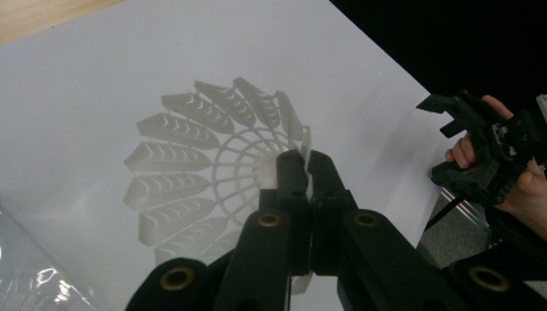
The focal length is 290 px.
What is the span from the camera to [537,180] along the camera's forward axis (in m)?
0.33

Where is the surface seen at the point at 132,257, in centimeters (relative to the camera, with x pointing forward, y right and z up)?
(26.2, -13.0, -9.4)

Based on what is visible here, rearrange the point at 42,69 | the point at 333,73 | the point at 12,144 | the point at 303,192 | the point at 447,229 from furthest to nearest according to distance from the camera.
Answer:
the point at 447,229
the point at 333,73
the point at 42,69
the point at 12,144
the point at 303,192

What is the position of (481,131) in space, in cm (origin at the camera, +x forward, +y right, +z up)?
(34.6, 25.3, 2.9)

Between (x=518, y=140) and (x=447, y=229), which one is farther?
(x=447, y=229)

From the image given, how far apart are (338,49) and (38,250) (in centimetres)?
46.6

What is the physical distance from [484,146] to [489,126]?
25mm

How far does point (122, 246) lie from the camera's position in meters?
0.26

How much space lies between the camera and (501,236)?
0.44 meters

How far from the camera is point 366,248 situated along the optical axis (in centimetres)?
6.1

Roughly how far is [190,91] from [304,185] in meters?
0.29

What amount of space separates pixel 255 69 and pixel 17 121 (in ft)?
0.88

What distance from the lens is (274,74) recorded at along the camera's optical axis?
408 millimetres

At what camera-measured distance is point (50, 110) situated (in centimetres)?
28.4

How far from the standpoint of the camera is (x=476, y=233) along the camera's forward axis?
1.42 metres

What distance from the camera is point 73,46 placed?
0.32m

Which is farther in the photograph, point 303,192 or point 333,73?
point 333,73

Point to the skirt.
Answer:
(212, 162)
